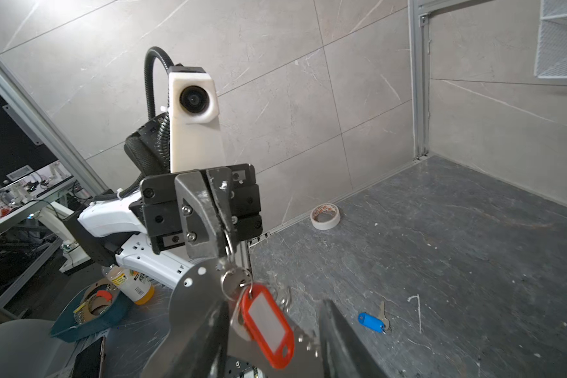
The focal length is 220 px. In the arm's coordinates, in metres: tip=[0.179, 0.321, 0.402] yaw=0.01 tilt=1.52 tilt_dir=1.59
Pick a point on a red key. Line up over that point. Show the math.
Red key: at (268, 325)
Where the gripper would land: (293, 351)
Offset right in the picture ≈ -0.010 m
Offset up in the picture ≈ 0.008 m
Picture right, in the arm's axes = (cos(yaw), sin(yaw)) = (cos(0.01), sin(0.01)) = (1.000, 0.010)
Picture up, in the arm's axes = (-sin(yaw), cos(yaw)) = (-0.010, 1.000)
Move = offset right × picture right + offset up × picture up = -0.010 × (1.000, 0.010) + 0.008 × (-0.010, 1.000) = (-0.010, 0.008) m
Target = tip + move = (0.179, 0.321) + (-0.010, 0.008) = (0.169, 0.329) m
Length of the move = √((-0.010)² + 0.008²) = 0.013 m
Lined up before moving (within 0.02 m)? 0.013 < 0.02, so yes
